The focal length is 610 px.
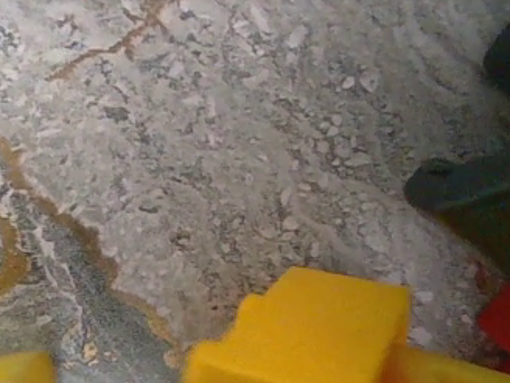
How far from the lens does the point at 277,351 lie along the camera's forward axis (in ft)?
0.280

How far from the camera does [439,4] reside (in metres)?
0.095

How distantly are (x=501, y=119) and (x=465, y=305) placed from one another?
34mm

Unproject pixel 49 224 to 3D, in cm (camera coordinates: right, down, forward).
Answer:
(-3.1, 0.5, 9.1)

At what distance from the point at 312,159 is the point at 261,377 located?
35mm

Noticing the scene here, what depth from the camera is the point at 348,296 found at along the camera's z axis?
0.097 meters

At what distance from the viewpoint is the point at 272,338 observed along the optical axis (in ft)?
0.287

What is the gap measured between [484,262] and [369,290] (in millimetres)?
25

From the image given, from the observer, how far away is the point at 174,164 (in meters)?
0.093

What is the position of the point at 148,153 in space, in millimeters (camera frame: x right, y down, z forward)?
(-16, -6, 91)

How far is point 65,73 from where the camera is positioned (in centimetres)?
8.5

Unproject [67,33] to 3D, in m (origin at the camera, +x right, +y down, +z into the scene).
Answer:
(-0.027, -0.022, 0.083)

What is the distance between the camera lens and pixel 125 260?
3.74 inches

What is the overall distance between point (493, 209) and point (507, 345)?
4.8 cm

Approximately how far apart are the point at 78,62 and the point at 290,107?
1.28 inches

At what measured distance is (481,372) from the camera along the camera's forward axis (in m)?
0.082

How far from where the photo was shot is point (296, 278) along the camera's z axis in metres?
0.102

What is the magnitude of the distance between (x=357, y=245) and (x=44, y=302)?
0.168 ft
